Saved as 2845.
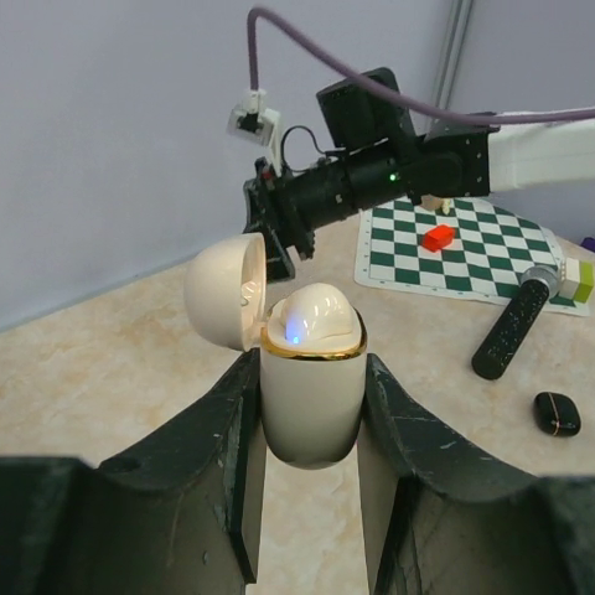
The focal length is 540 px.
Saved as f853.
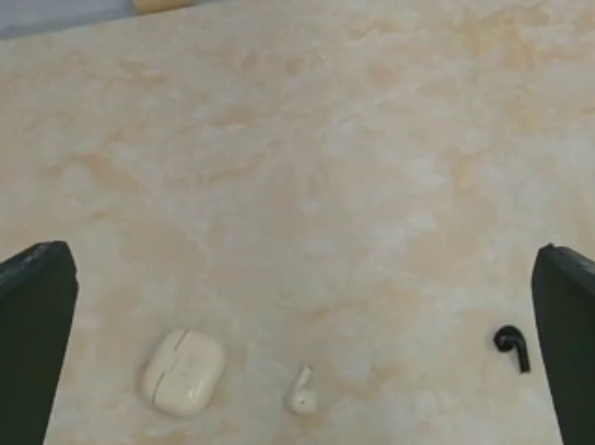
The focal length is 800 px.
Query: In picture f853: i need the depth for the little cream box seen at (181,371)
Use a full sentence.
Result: The distance between the lens and the little cream box seen at (181,371) is 19.8 inches.
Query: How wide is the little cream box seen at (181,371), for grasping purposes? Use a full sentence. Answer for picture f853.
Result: The width of the little cream box seen at (181,371) is 1.8 inches.
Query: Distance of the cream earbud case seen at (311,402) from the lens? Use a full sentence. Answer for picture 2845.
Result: From the lens, the cream earbud case seen at (311,402) is about 4.1 inches away.
